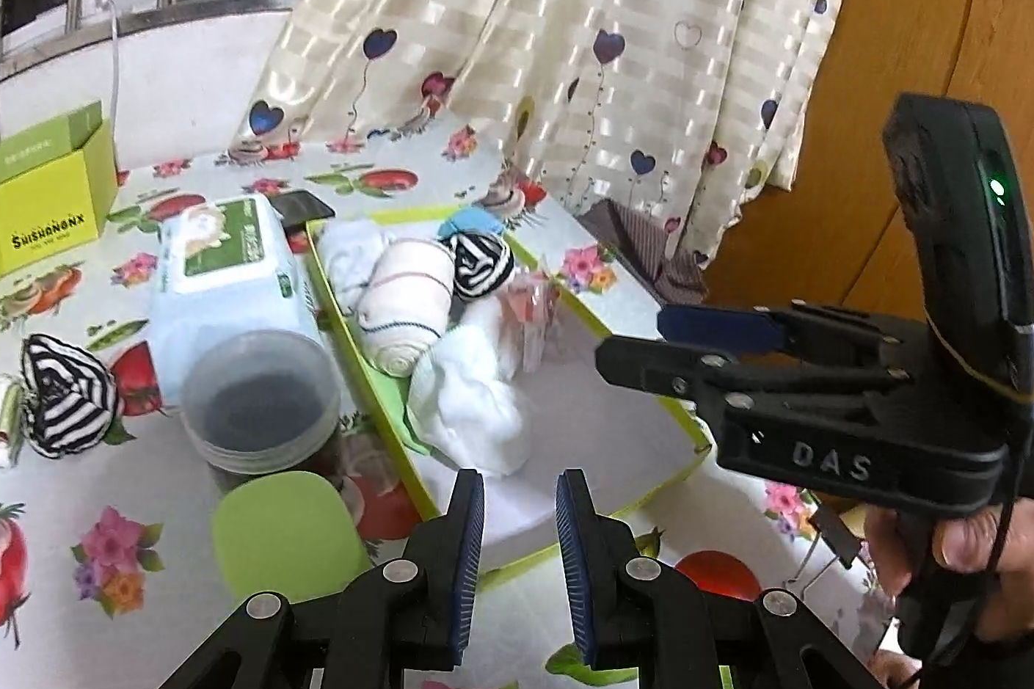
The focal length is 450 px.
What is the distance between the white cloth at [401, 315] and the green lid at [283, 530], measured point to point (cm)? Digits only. 12.4
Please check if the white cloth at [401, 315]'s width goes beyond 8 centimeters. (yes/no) No
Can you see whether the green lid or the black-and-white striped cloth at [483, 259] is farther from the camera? black-and-white striped cloth
